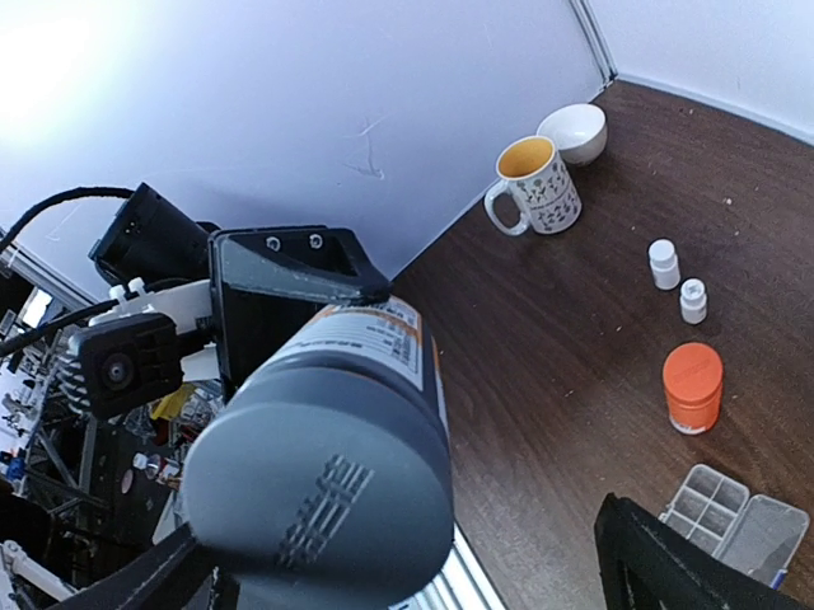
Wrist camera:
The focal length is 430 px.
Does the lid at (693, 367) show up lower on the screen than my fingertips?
no
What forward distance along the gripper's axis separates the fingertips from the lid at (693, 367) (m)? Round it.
0.19
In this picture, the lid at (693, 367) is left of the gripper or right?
right
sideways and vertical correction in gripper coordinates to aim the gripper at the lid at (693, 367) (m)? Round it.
right 0.22, then down 0.08
